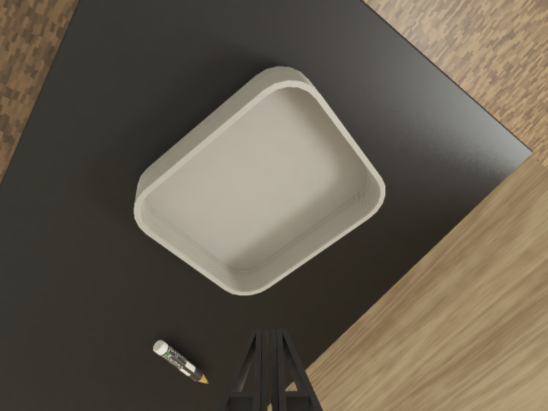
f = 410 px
For the tray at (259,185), what's the left/right correction for the gripper (centimetres)? -> left by 1.1 cm
lateral offset of the point at (103,193) from the gripper fingers (centimetres)? -> left by 17.9 cm
The point at (126,175), relative to the gripper: left side or right side? -> left
What left-right shift would put the TCP in line with the point at (208,281) (centimetres)? -> left by 8.1 cm
Advance the TCP 20 cm along its approach direction: would it remain short of the point at (208,281)? -> yep
